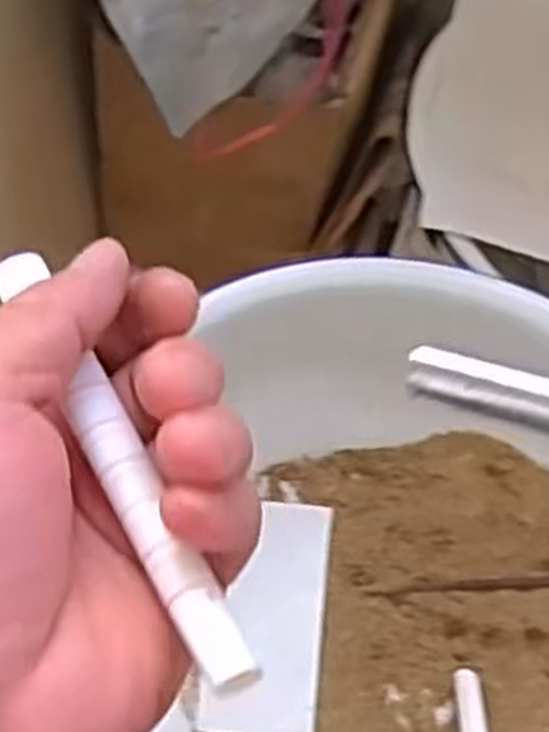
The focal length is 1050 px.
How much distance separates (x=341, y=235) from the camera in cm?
83.3

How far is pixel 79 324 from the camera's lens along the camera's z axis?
258 mm

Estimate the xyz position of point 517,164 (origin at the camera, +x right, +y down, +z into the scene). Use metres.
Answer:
(0.154, -0.128, 0.707)

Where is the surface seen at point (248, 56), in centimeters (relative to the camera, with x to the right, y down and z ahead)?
(-1.7, -18.6, 65.1)

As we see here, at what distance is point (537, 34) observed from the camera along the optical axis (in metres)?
0.73

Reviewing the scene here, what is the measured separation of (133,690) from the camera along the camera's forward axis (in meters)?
0.23

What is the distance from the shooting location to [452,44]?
0.71m

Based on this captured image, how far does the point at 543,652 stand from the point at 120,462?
1.313 ft

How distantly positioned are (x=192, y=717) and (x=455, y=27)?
0.47 meters

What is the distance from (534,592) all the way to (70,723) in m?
0.43

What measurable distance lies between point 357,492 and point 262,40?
0.914ft

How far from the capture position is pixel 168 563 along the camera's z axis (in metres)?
0.24

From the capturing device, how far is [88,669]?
0.22 m

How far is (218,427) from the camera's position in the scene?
0.771 ft

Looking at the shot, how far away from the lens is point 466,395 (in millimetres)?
214

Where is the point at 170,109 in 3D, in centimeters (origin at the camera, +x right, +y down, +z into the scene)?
(-6.3, -15.0, 62.8)
